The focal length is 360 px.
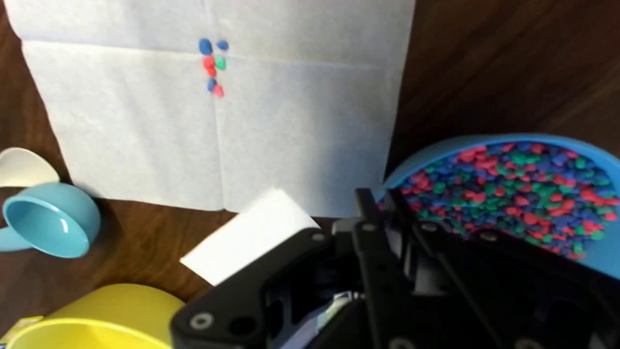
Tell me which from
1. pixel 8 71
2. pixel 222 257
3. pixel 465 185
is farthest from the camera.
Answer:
pixel 222 257

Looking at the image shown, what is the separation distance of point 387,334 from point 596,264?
0.762 ft

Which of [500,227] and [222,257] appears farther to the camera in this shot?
[222,257]

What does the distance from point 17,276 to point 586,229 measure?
0.469 meters

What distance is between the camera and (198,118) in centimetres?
24.3

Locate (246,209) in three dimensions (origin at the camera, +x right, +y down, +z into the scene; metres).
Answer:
(-0.052, 0.026, 0.280)

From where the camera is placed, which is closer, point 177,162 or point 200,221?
point 177,162

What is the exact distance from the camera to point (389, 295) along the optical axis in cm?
8.6

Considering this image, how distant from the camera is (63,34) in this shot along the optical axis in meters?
0.221

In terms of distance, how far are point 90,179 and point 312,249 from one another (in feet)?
0.773

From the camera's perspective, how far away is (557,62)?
21.4 cm

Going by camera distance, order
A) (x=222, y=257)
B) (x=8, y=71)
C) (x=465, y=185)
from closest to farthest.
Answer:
(x=465, y=185)
(x=8, y=71)
(x=222, y=257)

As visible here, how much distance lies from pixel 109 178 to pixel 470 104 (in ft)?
0.872

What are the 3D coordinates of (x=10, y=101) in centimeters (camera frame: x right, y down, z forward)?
(-20.9, -5.1, 24.6)

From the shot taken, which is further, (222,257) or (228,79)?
(222,257)

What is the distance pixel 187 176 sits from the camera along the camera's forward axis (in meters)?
0.268

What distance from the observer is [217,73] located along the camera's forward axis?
0.746 ft

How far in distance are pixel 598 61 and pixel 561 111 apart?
0.033 metres

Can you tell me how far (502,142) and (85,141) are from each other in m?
0.270

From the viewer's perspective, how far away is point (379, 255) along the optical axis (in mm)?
103

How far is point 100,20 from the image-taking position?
21.5 cm

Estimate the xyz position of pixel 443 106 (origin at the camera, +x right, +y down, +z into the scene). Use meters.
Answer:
(0.085, -0.045, 0.231)

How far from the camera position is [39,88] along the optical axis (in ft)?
0.785
